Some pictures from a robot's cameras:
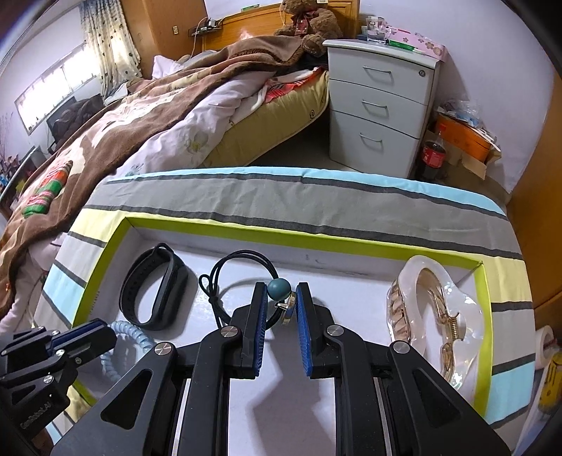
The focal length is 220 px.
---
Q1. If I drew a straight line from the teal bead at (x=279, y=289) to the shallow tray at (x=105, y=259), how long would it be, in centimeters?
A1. 14.5 centimeters.

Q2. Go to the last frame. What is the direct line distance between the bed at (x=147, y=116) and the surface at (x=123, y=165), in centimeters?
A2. 34.2 centimeters.

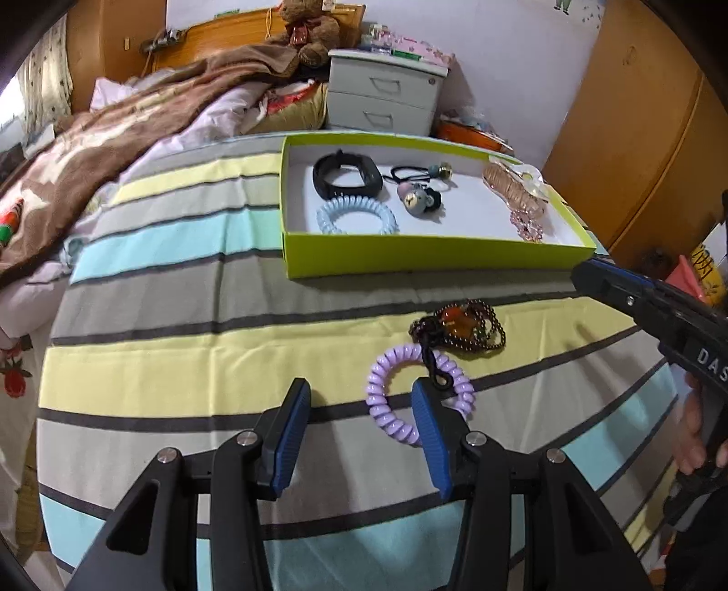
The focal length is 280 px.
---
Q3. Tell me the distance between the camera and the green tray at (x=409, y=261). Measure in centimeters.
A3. 16.4 centimeters.

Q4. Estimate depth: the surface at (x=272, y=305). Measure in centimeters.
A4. 14.7 centimeters.

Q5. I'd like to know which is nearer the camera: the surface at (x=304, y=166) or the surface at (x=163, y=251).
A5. The surface at (x=163, y=251).

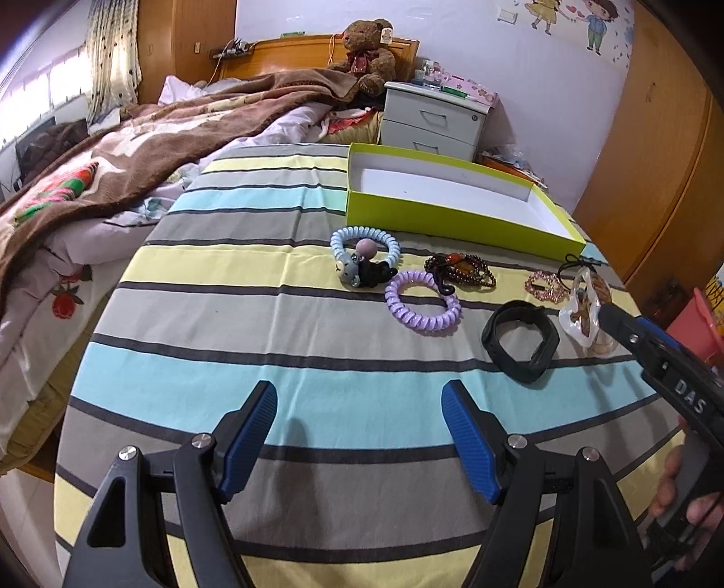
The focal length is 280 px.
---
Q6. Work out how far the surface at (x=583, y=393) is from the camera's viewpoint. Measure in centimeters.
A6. 15.2 centimeters.

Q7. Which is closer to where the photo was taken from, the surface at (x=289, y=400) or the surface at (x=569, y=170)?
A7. The surface at (x=289, y=400).

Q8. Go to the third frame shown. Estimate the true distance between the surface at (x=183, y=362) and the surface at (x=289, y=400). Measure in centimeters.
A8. 6.9 centimeters.

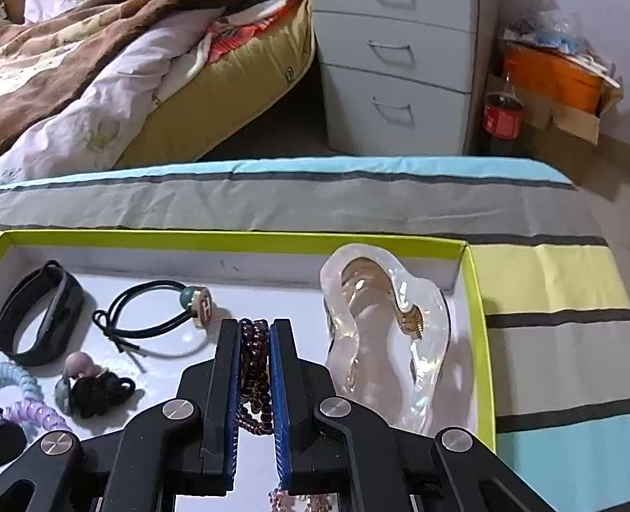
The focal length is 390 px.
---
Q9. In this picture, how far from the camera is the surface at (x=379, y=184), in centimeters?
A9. 24.1 centimeters.

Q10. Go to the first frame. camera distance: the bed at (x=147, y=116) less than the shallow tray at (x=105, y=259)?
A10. Nope.

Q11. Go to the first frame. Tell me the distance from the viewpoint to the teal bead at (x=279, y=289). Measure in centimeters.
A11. 12.1 centimeters.

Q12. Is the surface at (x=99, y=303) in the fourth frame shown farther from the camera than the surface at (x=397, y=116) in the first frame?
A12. Nope.

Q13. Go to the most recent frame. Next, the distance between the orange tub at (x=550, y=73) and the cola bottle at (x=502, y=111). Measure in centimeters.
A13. 19.4 centimeters.

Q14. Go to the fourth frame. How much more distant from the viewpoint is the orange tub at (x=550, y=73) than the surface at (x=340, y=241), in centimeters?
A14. 59.9 centimeters.

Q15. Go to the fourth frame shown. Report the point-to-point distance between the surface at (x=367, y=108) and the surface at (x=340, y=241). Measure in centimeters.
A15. 82.8 centimeters.

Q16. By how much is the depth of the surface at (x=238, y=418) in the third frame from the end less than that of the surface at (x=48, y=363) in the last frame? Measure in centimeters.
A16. 5.5 centimeters.

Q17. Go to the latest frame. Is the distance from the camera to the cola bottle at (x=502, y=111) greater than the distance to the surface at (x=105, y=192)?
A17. Yep.

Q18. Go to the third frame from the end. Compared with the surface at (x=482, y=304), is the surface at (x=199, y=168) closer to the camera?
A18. Nope.

